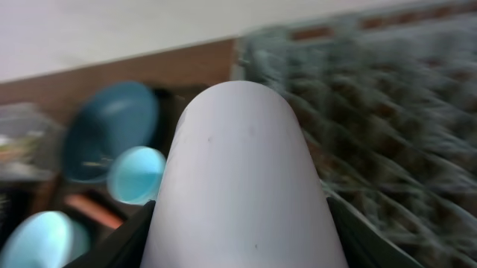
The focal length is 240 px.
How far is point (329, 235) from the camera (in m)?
0.079
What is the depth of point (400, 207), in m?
0.270
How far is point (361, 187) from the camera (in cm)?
29.3
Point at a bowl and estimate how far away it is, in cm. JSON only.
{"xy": [115, 122], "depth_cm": 48.4}
